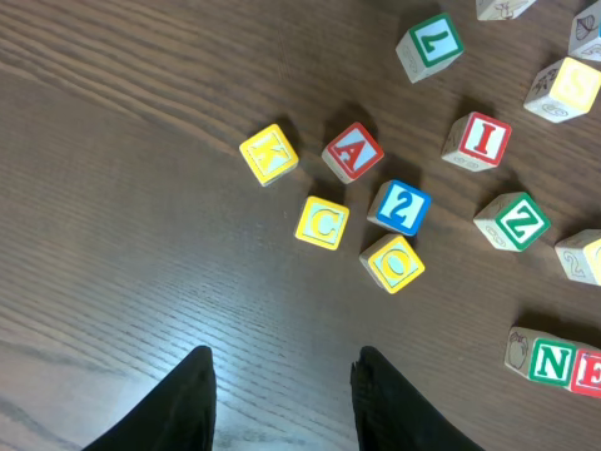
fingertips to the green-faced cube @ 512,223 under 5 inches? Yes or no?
no
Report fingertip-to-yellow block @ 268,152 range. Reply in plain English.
approx 7.7 inches
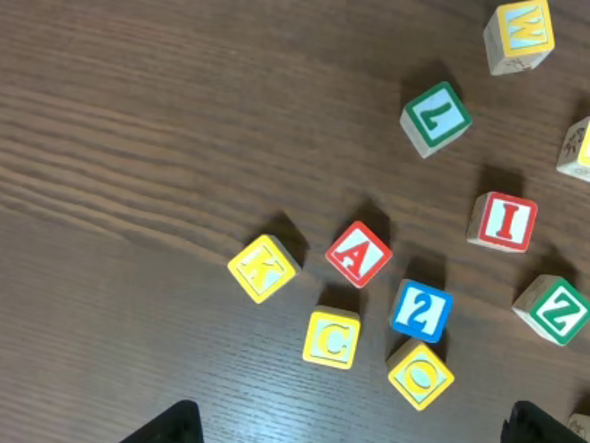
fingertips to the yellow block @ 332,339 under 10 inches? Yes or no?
yes
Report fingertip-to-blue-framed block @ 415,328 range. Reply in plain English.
approx 7.3 inches
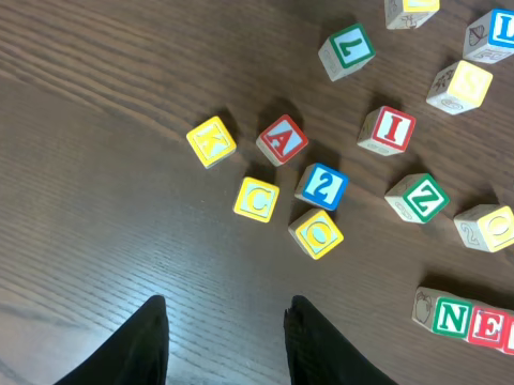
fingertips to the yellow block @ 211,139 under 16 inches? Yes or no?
yes
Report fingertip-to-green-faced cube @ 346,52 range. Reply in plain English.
approx 10.0 inches
